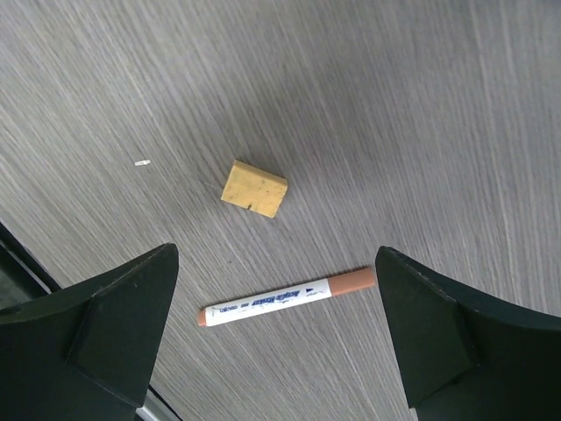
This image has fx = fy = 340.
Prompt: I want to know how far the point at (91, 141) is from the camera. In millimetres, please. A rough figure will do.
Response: Approx. 186 mm.

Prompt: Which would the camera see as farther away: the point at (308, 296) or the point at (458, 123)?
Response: The point at (308, 296).

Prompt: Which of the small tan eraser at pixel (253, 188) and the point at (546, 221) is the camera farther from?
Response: The point at (546, 221).

